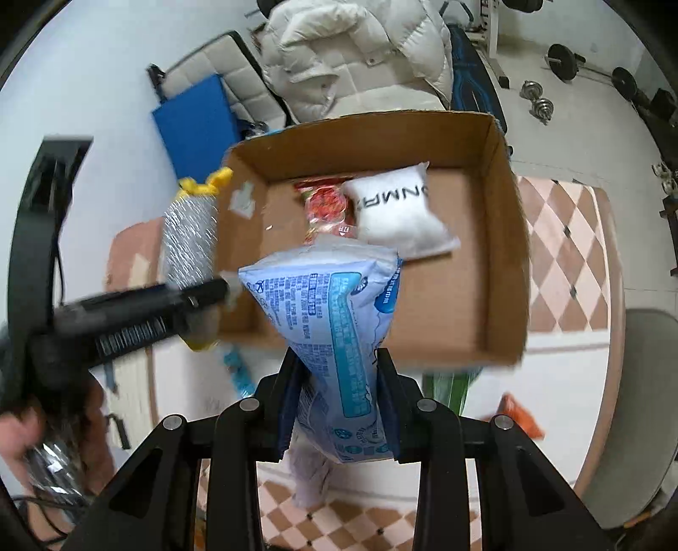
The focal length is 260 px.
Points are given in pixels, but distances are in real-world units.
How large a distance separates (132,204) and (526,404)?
1081 mm

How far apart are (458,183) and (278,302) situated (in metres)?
0.302

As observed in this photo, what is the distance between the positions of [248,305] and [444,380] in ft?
0.889

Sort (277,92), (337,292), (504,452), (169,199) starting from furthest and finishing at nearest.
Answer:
(169,199) → (277,92) → (337,292) → (504,452)

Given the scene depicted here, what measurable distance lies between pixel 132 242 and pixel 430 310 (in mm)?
710

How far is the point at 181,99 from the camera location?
59.2 centimetres

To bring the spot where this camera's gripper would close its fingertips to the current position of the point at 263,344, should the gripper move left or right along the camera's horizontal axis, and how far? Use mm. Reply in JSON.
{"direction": "left", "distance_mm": 79}

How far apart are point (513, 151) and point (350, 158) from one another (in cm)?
108.7

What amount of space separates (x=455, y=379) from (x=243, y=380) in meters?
0.281

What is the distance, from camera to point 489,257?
0.269 meters

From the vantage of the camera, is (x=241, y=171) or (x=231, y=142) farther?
(x=231, y=142)

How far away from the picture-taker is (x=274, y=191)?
1.227ft

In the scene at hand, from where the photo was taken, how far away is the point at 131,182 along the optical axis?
1.995 feet

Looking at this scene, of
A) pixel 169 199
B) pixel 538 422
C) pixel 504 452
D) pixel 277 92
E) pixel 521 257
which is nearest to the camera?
pixel 504 452

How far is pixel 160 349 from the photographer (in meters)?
0.438

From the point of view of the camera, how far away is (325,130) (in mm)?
259

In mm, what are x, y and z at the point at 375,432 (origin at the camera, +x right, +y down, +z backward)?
(15, 59, -95)

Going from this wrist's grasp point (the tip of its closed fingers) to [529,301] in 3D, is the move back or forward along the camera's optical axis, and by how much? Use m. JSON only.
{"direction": "forward", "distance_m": 0.039}

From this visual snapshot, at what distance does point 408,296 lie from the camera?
0.300 metres

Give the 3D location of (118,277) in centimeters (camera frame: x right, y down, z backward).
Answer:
(-60.4, -2.9, -53.0)

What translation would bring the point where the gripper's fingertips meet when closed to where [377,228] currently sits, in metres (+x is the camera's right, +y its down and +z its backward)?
(0.039, -0.099, -0.138)

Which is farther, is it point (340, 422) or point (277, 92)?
point (277, 92)

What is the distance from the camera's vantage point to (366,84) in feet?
2.198

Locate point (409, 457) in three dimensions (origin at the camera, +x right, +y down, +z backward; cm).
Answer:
(2.0, 4.8, -6.2)

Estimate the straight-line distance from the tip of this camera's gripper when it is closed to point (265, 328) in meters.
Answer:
0.249

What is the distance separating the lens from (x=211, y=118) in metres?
0.656

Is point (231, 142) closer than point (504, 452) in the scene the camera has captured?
No
